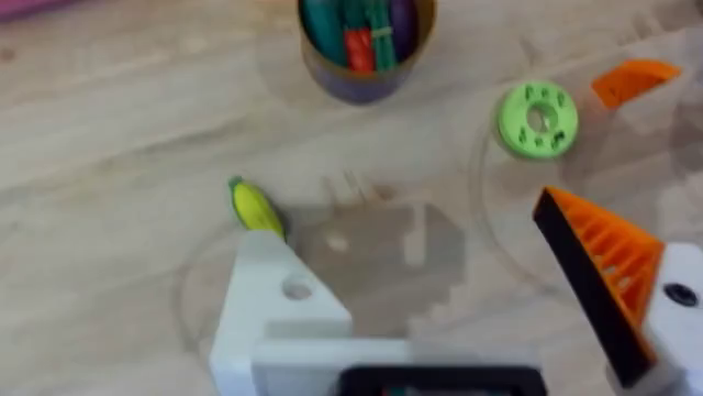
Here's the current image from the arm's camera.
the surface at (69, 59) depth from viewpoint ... 49.6 cm.
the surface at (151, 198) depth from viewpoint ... 46.4 cm.
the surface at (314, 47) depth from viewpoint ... 42.7 cm.
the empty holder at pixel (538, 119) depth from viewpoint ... 50.8 cm.
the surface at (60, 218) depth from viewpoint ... 45.5 cm.
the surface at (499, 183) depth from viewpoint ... 48.5 cm.
